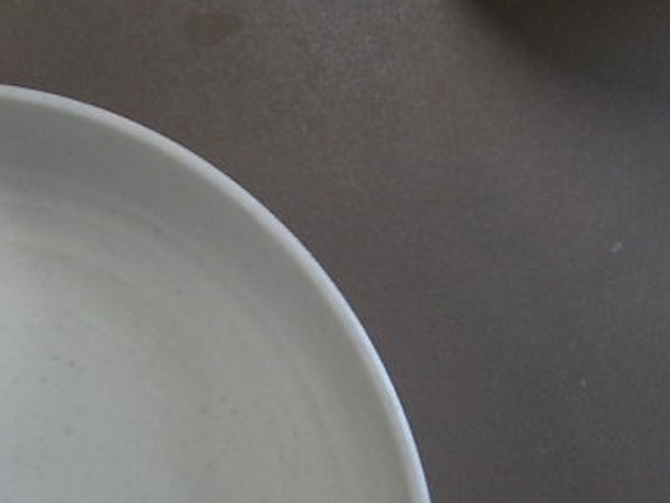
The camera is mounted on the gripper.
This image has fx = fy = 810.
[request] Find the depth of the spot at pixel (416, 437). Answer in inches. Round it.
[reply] The spot at pixel (416, 437) has a depth from the camera of 7 inches.
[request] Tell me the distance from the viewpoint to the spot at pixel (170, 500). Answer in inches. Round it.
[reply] In this image, the depth of the spot at pixel (170, 500) is roughly 7 inches.
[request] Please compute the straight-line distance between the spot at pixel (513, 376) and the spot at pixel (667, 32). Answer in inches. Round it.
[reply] distance from the spot at pixel (513, 376) to the spot at pixel (667, 32) is roughly 3 inches
